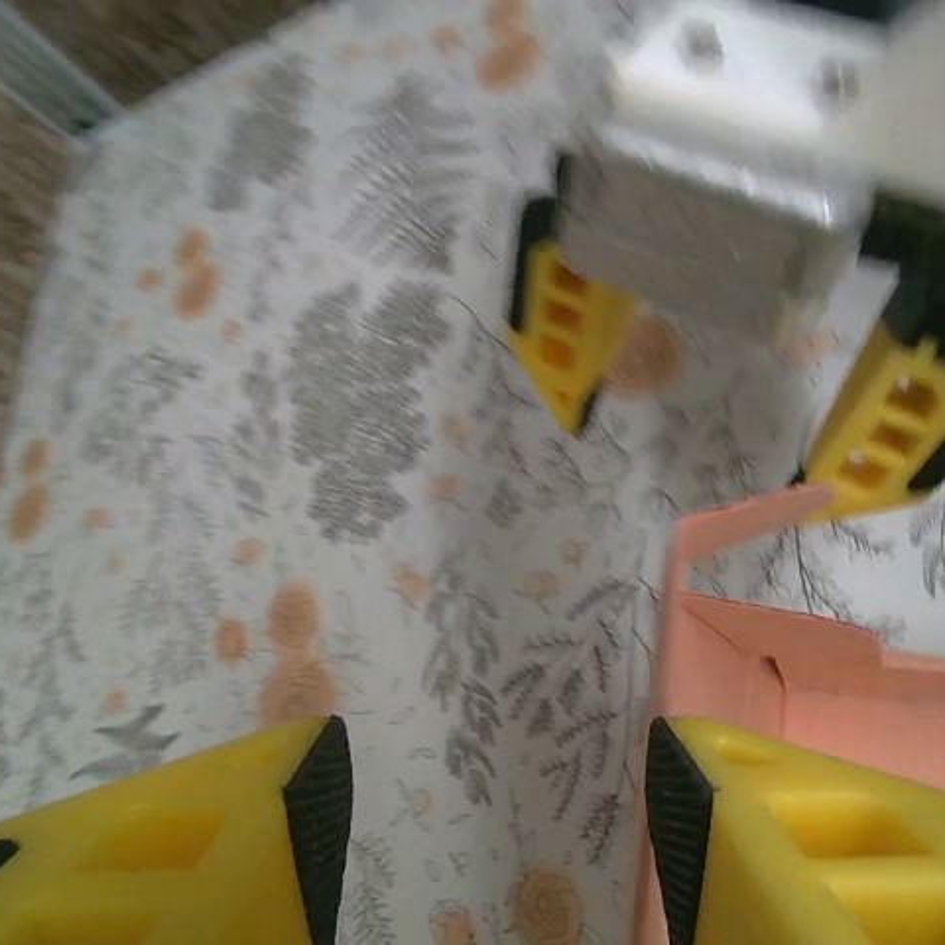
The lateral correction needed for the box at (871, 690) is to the right.
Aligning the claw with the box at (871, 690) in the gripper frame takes 118 millimeters right and 91 millimeters down.
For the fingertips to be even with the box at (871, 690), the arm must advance 114 millimeters.
